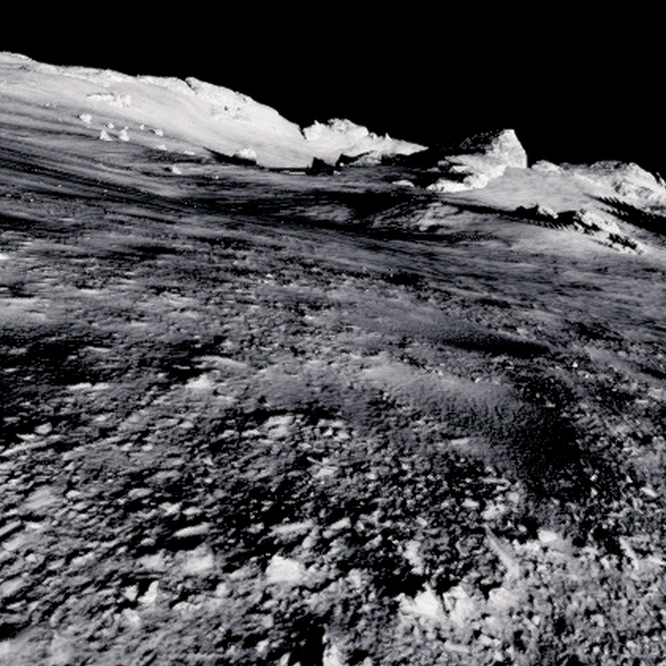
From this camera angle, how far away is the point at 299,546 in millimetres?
1194

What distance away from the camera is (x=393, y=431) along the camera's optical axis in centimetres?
189

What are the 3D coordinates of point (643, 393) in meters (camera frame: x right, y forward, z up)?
(2.01, 3.42, -0.37)

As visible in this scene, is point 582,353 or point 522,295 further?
point 522,295

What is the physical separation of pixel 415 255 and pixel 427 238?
12.2m

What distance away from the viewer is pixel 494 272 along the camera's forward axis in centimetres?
1214

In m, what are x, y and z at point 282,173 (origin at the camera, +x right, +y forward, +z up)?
(-5.43, 52.25, 17.19)

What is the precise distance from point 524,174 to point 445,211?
46651mm

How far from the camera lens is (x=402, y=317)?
383cm

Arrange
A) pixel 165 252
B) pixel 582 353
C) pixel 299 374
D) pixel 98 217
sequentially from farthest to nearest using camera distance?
pixel 98 217, pixel 582 353, pixel 165 252, pixel 299 374

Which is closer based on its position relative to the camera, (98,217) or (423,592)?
(423,592)

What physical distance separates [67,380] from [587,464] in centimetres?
192

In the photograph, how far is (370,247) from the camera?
416 inches

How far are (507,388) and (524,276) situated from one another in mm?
11821

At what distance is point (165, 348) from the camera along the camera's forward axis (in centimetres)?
205

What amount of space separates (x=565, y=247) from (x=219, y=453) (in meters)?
26.7

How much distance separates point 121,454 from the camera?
4.35 ft

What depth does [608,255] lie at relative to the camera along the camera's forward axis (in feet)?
83.8

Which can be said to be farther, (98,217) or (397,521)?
(98,217)

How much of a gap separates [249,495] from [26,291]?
5.33ft

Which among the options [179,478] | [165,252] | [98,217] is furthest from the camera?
[98,217]

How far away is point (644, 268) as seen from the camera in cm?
2344

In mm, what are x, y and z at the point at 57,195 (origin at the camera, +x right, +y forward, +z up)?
(-3174, 5581, 1597)
